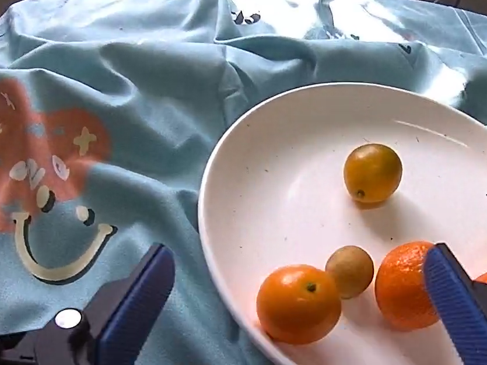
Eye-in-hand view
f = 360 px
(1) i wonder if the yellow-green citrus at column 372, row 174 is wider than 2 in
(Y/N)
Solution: N.
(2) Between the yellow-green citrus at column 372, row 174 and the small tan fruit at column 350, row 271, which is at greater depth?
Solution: The yellow-green citrus is the more distant one.
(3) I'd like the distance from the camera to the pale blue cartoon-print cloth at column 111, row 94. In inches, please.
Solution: Estimated at 9.4 in.
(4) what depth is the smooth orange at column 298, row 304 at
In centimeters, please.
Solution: Its depth is about 13.3 cm.
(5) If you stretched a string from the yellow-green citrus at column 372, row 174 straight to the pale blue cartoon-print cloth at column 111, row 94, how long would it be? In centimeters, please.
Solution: My estimate is 19.5 cm.
